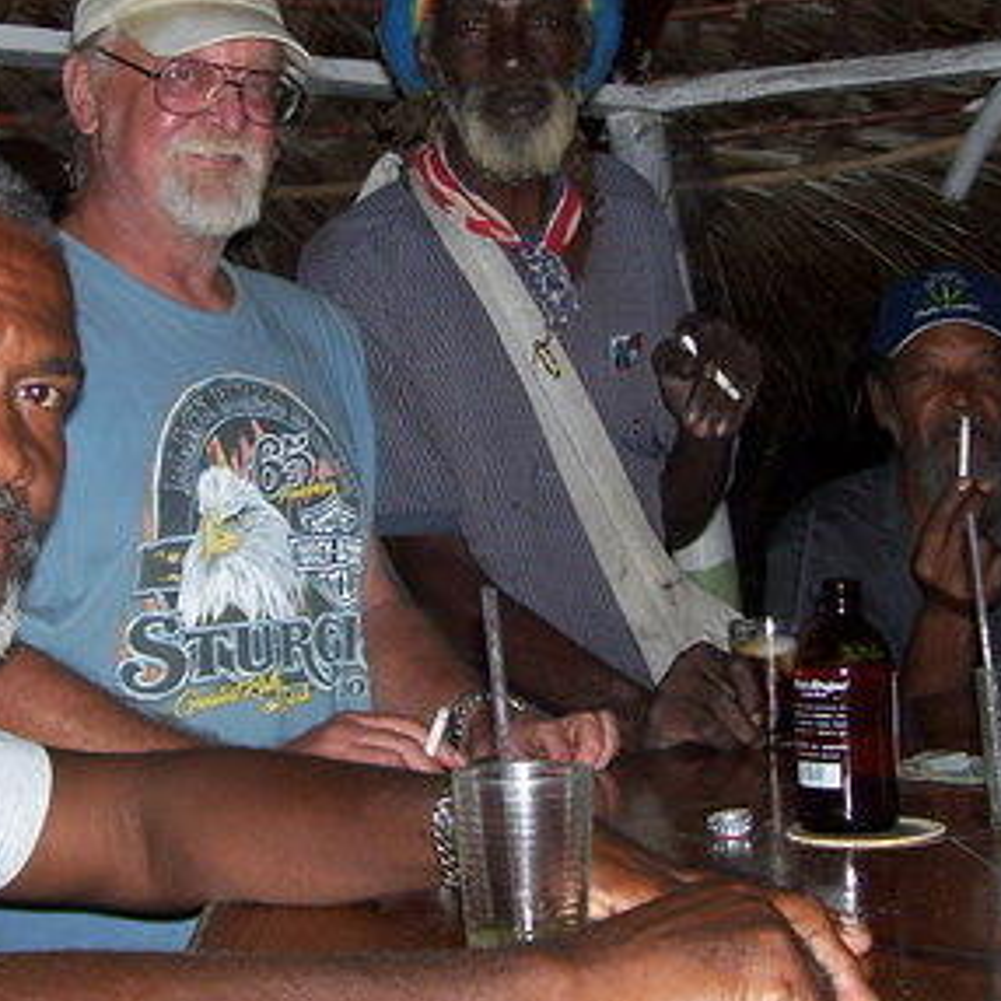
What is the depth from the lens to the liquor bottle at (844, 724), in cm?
147.5
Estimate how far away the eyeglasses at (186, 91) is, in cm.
192.5
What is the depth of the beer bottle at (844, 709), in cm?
147.5
